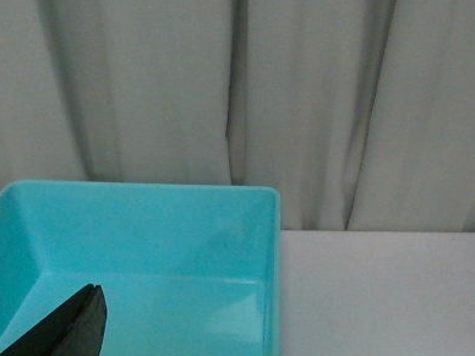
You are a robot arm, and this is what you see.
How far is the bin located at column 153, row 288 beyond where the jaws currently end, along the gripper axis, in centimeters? 28.0 centimeters
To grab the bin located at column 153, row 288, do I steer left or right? left
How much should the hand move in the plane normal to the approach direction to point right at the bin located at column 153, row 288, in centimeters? 10.1 centimeters to the left; 25.0 centimeters down
